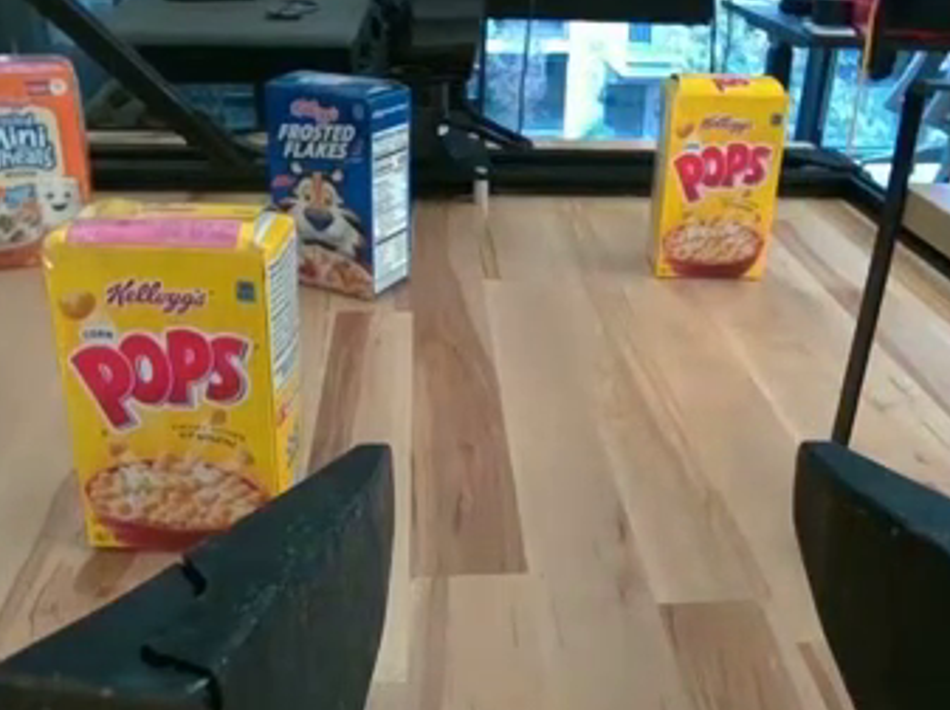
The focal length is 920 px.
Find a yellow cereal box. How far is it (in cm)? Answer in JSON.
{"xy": [167, 274], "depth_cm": 29.6}
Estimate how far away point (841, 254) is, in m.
0.657
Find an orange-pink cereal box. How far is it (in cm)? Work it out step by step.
Pixel: (4, 97)
Edge pixels: (0, 57), (32, 263)
Size in pixels = √((32 − 0)² + (263 − 57)²) = 208 px
True size ≈ 12.5 cm
Depth = focal length × true size ÷ size in pixels = 920 × 12.5 ÷ 208 = 55.3 cm
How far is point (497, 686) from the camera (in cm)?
29.2
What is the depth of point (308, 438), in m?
0.417
